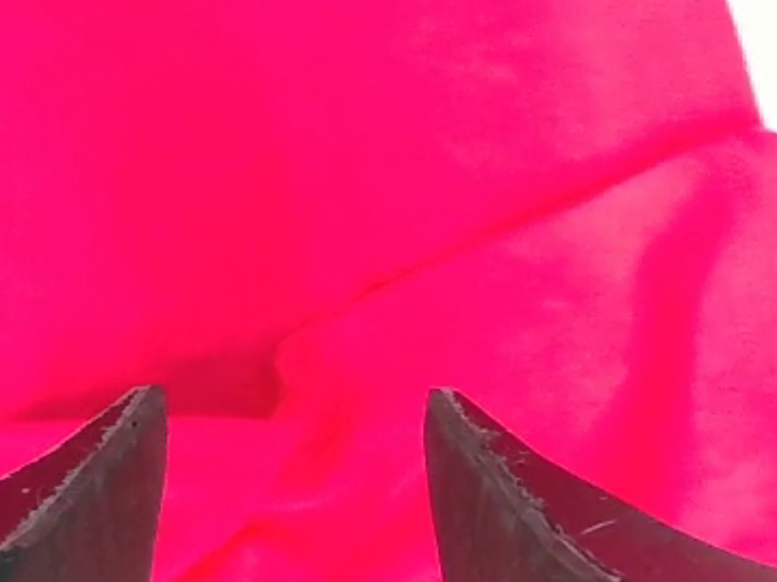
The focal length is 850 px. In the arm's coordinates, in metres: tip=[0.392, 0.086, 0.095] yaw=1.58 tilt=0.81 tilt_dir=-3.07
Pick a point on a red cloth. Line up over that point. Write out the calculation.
Red cloth: pixel (298, 105)
Going straight down, the gripper lands at: (308, 355)
Gap right in the image: about -0.002 m
Gap up in the image: about 0.065 m
Image right, in the arm's axes = (cos(yaw), sin(yaw)) = (cos(1.58), sin(1.58)) = (-0.009, 1.000)
Image up, in the arm's axes = (-sin(yaw), cos(yaw)) = (-1.000, -0.009)
Move = gap right * image right + gap up * image up = -0.002 * (-0.009, 1.000) + 0.065 * (-1.000, -0.009) = (-0.065, -0.003) m
Target = tip + move = (0.392, 0.086) + (-0.065, -0.003) = (0.327, 0.083) m
Distance to move = sqrt((-0.065)^2 + (-0.003)^2) = 0.065 m
Lined up to begin with (within 0.02 m)? 0.065 >= 0.02, so no
